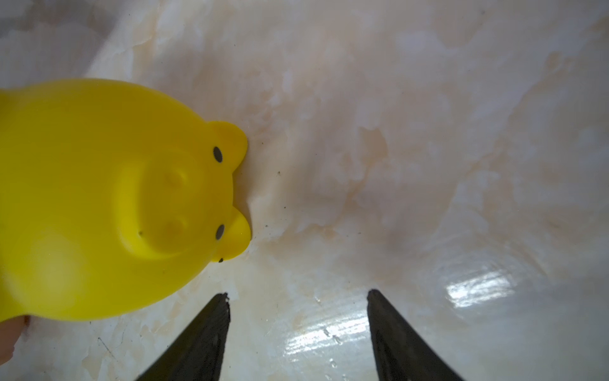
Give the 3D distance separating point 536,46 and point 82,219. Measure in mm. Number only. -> 192
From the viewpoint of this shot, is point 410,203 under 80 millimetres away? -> no
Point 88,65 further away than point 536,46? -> yes
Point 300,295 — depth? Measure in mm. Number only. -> 139
